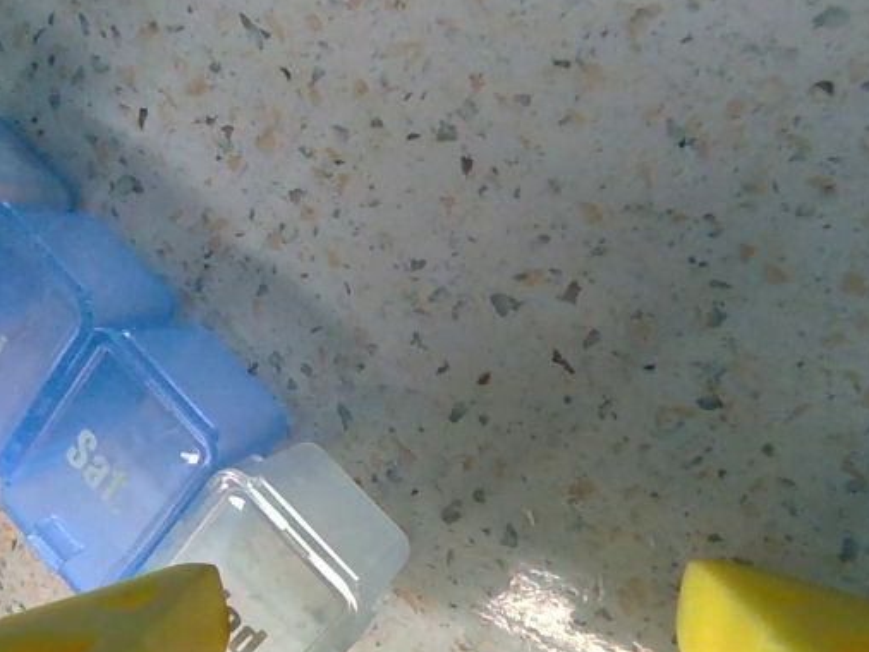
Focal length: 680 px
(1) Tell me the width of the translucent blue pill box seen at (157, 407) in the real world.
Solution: 1.1 inches
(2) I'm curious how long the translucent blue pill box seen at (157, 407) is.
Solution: 1.7 inches
